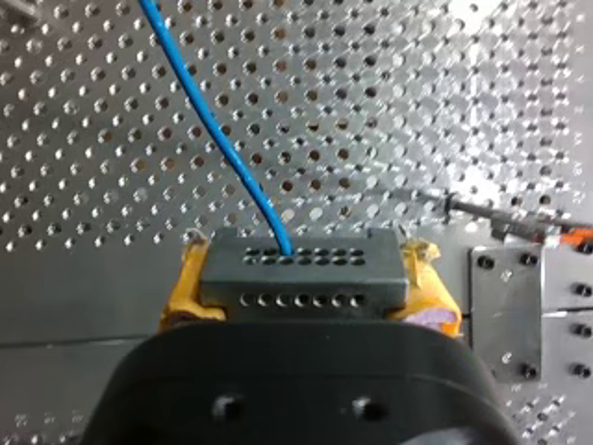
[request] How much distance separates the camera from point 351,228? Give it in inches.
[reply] 16.2 in
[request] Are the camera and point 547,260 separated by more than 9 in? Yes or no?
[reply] yes
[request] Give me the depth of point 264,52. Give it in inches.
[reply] 15.6 in
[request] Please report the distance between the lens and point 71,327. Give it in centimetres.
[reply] 41.7 cm
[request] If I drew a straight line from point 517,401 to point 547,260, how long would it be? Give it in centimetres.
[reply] 11.1 cm
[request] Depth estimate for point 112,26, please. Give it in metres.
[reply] 0.390 m
